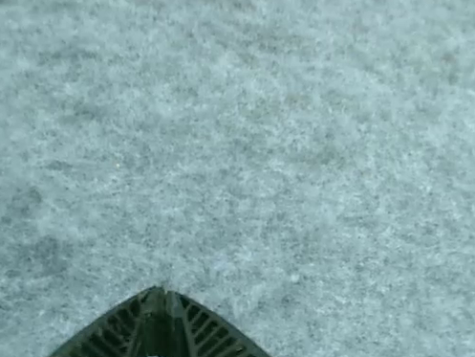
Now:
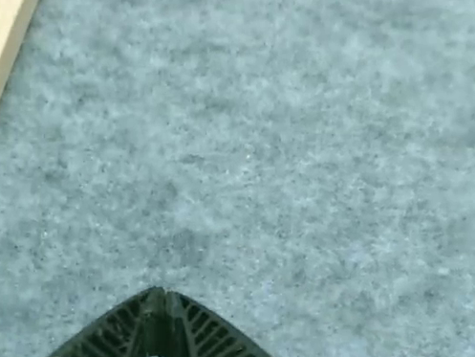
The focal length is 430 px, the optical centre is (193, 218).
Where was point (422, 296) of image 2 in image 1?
[279, 301]
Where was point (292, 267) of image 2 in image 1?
[159, 275]
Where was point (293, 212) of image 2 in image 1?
[162, 222]
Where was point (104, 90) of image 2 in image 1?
out of view
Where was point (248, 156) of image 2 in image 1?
[118, 164]
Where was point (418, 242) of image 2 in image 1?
[276, 251]
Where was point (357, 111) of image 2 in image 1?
[225, 126]
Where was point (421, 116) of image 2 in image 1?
[283, 133]
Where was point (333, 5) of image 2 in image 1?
[205, 23]
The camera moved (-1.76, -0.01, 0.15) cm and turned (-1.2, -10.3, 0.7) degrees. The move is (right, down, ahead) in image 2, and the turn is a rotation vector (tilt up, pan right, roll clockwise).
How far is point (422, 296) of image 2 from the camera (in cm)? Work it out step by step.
Same point in image 1: (279, 301)
Lens distortion: small
Without the rotation = (279, 301) rotated by (1.2, 10.3, -0.7) degrees = (364, 294)
Parallax in x = 364 - 422 = -58 px
Pixels from centre = 364 - 193 = 171 px
Depth = (focal length * move right - pixels from centre * move ahead) / parallax = (430 * (-1.76) - 171 * 0.15) / (-58) = (-756.8 - 25.65) / (-58) = -782.45 / (-58) = 13.5 cm
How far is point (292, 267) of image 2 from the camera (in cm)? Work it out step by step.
Same point in image 1: (159, 275)
Lens distortion: small
Without the rotation = (159, 275) rotated by (1.2, 10.3, -0.7) degrees = (237, 266)
Parallax in x = 237 - 292 = -55 px
Pixels from centre = 237 - 193 = 44 px
Depth = (focal length * move right - pixels from centre * move ahead) / parallax = (430 * (-1.76) - 44 * 0.15) / (-55) = (-756.8 - 6.6) / (-55) = -763.4 / (-55) = 13.9 cm
